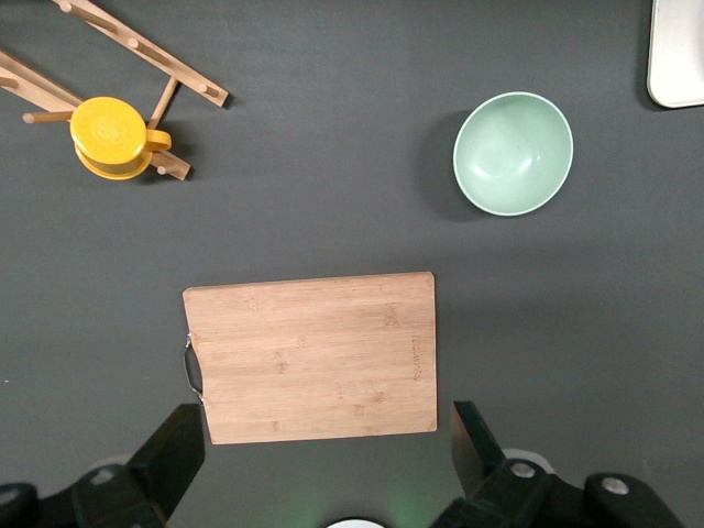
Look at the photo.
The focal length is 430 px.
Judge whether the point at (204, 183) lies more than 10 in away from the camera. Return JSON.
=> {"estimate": true}
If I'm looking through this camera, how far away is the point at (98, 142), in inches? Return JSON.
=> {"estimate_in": 16.3}
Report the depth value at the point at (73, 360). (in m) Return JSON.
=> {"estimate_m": 0.597}
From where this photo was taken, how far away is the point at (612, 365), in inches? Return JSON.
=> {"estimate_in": 23.7}
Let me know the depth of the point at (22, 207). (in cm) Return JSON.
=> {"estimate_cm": 54.0}
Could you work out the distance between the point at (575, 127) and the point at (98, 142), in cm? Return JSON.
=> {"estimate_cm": 53.4}
